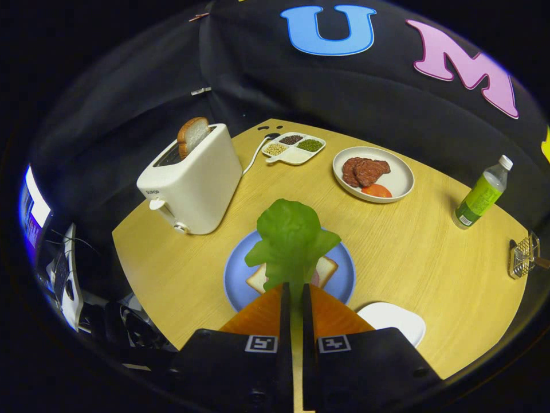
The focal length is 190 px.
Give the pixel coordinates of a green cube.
not in view
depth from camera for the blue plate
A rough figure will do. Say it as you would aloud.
eleven inches
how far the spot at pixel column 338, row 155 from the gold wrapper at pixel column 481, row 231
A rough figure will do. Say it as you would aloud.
gold wrapper not found
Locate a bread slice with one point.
column 192, row 135
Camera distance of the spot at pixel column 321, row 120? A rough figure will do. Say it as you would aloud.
twenty-five inches
